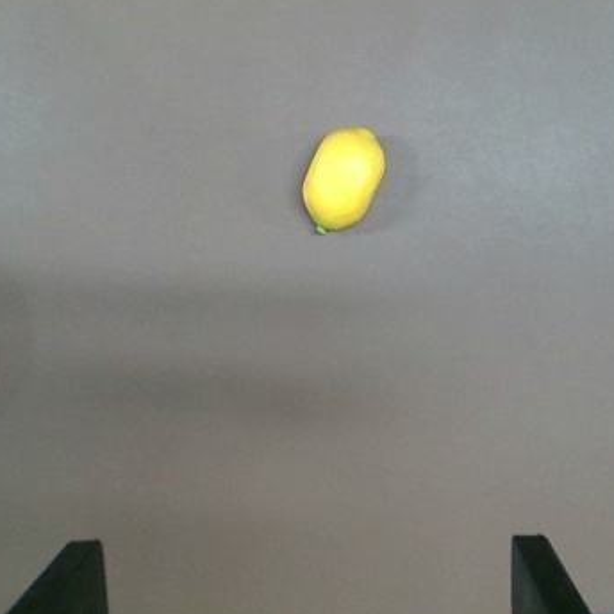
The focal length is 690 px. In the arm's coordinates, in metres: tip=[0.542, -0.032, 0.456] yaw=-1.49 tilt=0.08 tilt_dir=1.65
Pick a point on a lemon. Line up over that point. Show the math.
Lemon: pixel (348, 163)
Spot straight below the gripper: (378, 303)
Gap right in the image ~ -0.019 m
Gap up in the image ~ 0.118 m
Image right, in the arm's axes = (cos(yaw), sin(yaw)) = (cos(-1.49), sin(-1.49)) = (0.081, -0.997)
Image up, in the arm's axes = (-sin(yaw), cos(yaw)) = (0.997, 0.081)
Move = gap right * image right + gap up * image up = -0.019 * (0.081, -0.997) + 0.118 * (0.997, 0.081) = (0.116, 0.029) m
Goal = tip + move = (0.542, -0.032) + (0.116, 0.029) = (0.658, -0.003) m
Distance to move = sqrt(0.116**2 + 0.029**2) = 0.120 m
Already lined up (within 0.02 m)? 0.120 >= 0.02, so no
